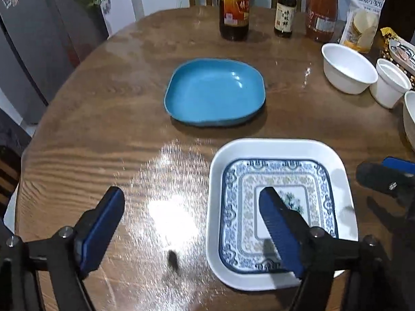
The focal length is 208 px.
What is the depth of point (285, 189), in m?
0.191
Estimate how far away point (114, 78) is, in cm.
35.2
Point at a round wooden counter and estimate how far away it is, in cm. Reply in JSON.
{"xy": [112, 103], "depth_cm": 30.8}
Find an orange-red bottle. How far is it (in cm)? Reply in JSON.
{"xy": [323, 10], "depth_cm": 33.2}
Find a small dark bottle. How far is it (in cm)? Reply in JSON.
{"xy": [284, 6], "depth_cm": 35.1}
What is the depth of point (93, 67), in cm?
38.7
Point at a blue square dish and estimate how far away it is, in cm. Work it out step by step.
Pixel: (215, 91)
Opposite edges: (165, 92), (265, 92)
Apparent size = 265 − 165 = 100 px
True size ≈ 13.4 cm
Depth = focal length × true size ÷ apparent size = 208 × 13.4 ÷ 100 = 27.9 cm
